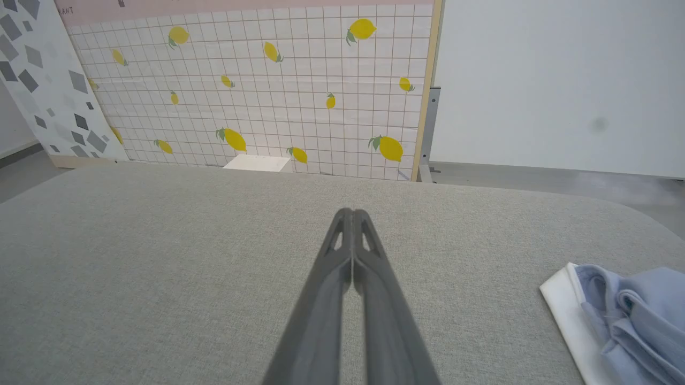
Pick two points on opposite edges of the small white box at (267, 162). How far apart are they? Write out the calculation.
Real span ≈ 23.5 cm
Edge pixels: (230, 161), (290, 164)
Span in the image = √((290 - 230)² + (164 - 161)²) = 60 px
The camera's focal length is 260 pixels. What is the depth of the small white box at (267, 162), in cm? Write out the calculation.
Depth = focal length × real span / span in the image = 260 × 23.5 / 60 = 101.8 cm
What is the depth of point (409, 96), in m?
0.81
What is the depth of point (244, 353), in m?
0.20
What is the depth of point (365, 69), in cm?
79.1
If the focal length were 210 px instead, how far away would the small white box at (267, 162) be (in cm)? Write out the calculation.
Depth = focal length × real span / span in the image = 210 × 23.5 / 60 = 82.2 cm
